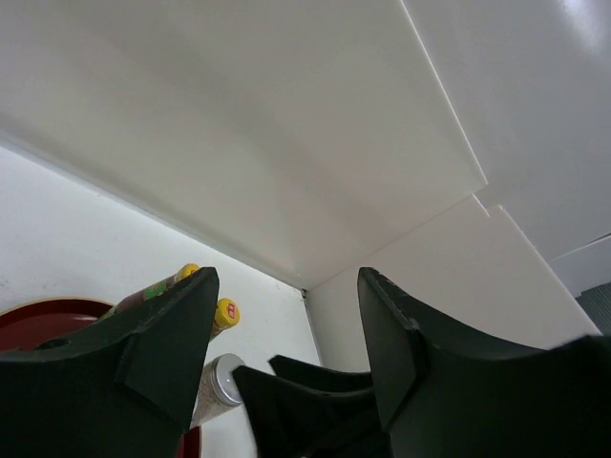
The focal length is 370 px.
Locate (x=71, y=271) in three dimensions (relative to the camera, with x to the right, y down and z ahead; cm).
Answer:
(-30.7, 5.0, 49.8)

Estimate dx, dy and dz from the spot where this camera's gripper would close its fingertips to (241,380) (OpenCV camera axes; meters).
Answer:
(-0.040, 0.097, 0.140)

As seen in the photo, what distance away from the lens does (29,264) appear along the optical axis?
45.7 centimetres

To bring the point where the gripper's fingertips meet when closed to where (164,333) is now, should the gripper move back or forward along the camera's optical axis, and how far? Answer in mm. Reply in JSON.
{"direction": "back", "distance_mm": 56}

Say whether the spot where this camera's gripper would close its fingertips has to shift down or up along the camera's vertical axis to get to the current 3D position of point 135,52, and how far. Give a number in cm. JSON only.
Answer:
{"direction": "up", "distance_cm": 26.1}

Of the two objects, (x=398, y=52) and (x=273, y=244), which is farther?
(x=273, y=244)

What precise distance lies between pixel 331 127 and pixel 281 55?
6.44 inches

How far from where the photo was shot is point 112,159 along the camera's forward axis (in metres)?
0.62

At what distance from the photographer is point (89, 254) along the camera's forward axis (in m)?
0.54

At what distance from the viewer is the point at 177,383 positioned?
10.3 cm

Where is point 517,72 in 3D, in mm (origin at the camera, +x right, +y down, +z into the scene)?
(409, -303, 686)

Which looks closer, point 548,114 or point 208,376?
point 208,376

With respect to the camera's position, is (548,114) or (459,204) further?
(459,204)

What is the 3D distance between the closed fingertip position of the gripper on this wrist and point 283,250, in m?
0.77

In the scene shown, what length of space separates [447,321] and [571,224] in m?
1.33

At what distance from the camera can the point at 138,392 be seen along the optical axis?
0.08 meters

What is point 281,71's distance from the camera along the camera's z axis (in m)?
0.56

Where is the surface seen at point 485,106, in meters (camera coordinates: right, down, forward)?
(0.370, -0.253, 0.731)

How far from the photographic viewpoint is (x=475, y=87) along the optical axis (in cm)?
69.2

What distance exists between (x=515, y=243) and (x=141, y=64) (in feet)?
2.62

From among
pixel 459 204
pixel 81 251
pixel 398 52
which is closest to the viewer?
pixel 81 251

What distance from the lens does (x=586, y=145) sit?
882 mm

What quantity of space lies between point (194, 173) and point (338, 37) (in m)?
0.33

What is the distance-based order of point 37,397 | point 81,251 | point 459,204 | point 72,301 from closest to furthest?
point 37,397, point 72,301, point 81,251, point 459,204

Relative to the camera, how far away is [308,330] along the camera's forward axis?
3.125 ft

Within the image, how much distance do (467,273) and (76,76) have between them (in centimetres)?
82.7

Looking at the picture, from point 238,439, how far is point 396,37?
667mm
